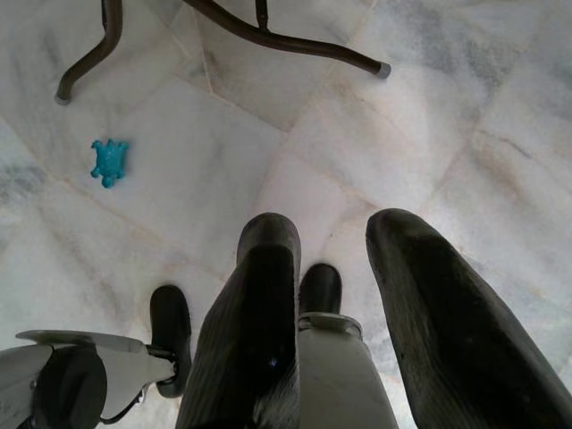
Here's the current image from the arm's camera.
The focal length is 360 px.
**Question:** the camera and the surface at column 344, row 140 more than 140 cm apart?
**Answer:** No.

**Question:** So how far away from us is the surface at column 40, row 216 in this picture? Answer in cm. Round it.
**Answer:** 70 cm.

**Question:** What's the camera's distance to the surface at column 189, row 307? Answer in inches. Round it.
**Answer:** 26 in.

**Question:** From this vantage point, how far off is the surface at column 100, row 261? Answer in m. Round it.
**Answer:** 0.68 m.

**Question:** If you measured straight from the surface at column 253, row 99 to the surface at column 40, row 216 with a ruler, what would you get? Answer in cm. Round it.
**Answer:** 47 cm.

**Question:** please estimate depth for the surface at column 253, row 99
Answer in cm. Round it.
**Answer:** 67 cm.

